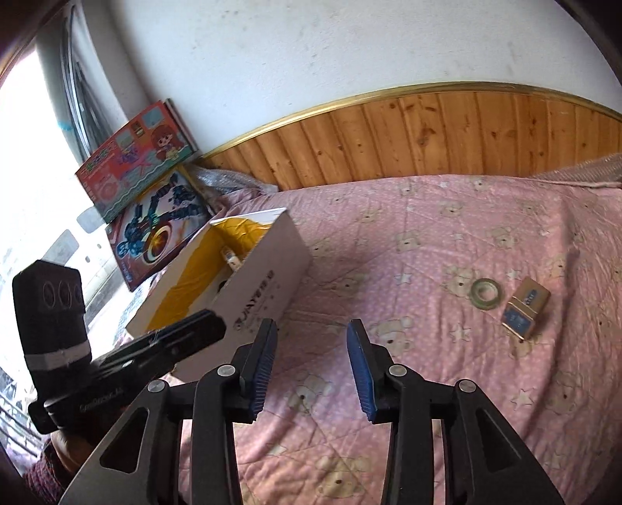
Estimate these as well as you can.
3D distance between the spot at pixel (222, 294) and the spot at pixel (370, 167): 51.0 cm
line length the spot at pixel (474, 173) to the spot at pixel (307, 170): 48.0 cm
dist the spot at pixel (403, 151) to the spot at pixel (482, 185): 21.2 cm
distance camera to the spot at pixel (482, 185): 41.1 cm
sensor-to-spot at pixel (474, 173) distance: 45.4 cm
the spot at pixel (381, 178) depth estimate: 60.2 cm
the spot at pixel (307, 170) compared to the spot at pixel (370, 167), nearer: the spot at pixel (370, 167)
